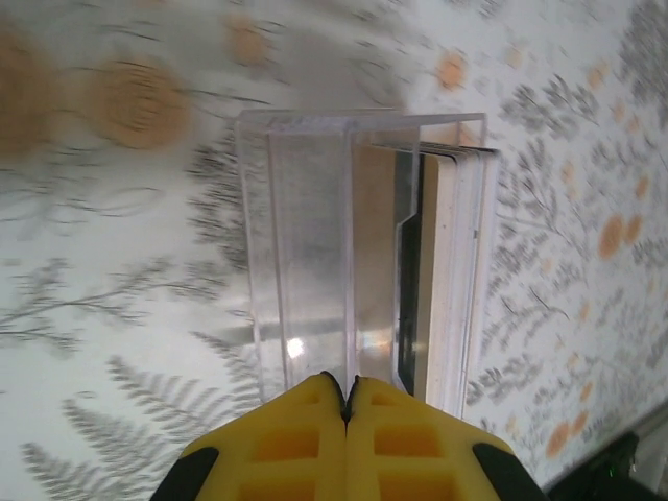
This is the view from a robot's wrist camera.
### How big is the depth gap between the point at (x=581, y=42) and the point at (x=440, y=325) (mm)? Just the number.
103

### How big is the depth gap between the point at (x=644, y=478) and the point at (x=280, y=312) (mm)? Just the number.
440

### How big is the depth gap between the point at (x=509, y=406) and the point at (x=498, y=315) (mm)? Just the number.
43

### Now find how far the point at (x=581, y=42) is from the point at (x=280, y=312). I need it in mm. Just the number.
246

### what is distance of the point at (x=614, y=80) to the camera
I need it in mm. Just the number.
281

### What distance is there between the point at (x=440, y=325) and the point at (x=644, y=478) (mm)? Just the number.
708

